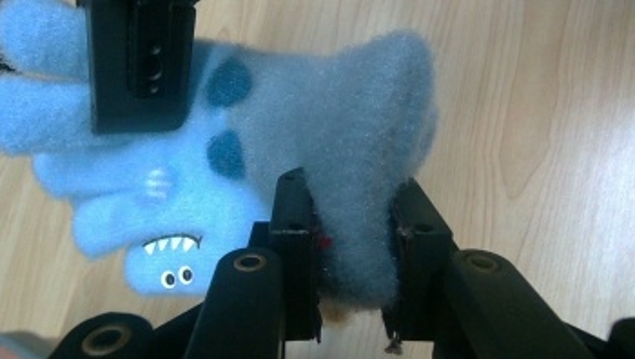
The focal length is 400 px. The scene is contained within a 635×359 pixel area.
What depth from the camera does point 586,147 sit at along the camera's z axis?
0.659 ft

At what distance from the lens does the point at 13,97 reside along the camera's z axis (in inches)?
3.78

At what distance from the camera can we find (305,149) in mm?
90

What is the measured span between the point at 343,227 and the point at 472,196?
155 mm

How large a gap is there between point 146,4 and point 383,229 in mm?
70

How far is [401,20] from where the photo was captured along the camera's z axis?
0.257 meters

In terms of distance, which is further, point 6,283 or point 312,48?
point 6,283

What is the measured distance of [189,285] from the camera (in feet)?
0.343

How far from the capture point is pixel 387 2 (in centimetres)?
26.4

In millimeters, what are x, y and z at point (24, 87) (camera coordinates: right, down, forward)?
(-75, -23, 98)

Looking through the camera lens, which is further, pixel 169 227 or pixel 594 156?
pixel 594 156

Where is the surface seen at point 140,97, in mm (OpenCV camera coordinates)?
(-42, -20, 93)

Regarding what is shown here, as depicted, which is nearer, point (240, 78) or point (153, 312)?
point (240, 78)

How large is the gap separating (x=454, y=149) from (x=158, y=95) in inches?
6.83

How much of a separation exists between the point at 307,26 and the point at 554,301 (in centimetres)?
22.8

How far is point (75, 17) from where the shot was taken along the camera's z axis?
85mm

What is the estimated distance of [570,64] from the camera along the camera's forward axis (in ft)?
0.701

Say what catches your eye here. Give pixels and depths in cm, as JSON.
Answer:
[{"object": "blue fuzzy glove", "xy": [285, 135], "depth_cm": 9.4}]
